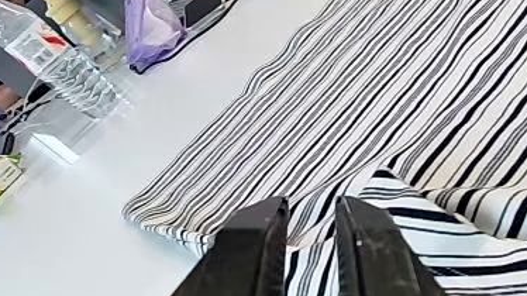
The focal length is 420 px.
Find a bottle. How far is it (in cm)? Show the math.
Position in the image: (19, 31)
Endpoints: (27, 66), (54, 32)
Size in pixels = √((54 − 27)² + (66 − 32)²) = 43 px
Actual size ≈ 5.9 cm
Distance = focal length × actual size ÷ size in pixels = 420 × 5.9 ÷ 43 = 57.6 cm
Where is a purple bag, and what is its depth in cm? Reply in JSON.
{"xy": [157, 31], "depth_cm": 66.4}
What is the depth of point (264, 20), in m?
0.51
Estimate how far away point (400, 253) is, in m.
0.07
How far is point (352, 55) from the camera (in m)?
0.33
